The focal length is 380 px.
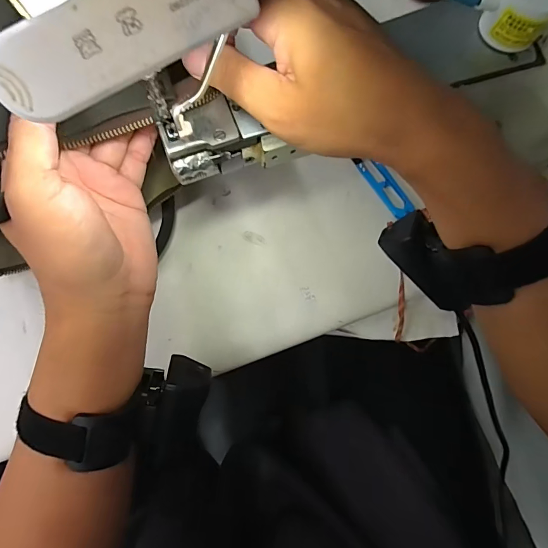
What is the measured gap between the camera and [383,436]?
438mm

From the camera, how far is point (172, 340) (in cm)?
32.6

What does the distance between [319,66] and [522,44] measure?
0.484 ft

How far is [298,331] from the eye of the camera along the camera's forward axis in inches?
13.07

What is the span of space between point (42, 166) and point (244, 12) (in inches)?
4.80

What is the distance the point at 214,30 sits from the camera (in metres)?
0.108

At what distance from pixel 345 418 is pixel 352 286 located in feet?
0.733

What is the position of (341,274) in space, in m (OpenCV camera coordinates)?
(0.060, 0.000, 0.337)

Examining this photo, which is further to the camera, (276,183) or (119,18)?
(276,183)

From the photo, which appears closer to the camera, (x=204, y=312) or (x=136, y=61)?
(x=136, y=61)

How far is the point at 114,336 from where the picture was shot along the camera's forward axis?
0.678 ft

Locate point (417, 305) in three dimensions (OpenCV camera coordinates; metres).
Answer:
(0.135, 0.030, 0.361)

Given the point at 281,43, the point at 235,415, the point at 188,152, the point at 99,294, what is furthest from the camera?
the point at 235,415

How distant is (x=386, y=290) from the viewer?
1.093 feet

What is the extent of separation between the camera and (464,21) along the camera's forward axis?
23.5cm

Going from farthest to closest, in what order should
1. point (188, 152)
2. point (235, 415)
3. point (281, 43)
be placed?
1. point (235, 415)
2. point (188, 152)
3. point (281, 43)

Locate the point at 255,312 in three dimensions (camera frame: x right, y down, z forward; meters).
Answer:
(-0.017, 0.034, 0.337)

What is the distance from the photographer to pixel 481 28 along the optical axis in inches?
9.20

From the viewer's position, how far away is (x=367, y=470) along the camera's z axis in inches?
17.12

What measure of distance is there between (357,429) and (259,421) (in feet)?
1.625

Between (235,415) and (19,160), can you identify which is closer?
(19,160)

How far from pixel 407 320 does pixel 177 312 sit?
0.701 ft

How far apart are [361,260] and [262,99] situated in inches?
7.41
